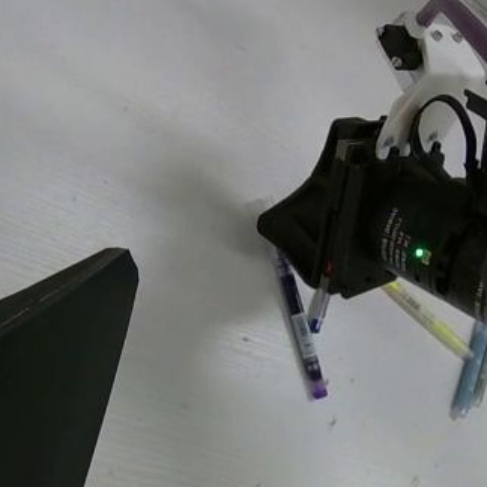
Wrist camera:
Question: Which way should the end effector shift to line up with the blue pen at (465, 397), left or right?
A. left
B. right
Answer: B. right

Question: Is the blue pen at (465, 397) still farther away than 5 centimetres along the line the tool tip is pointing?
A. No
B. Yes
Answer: B. Yes

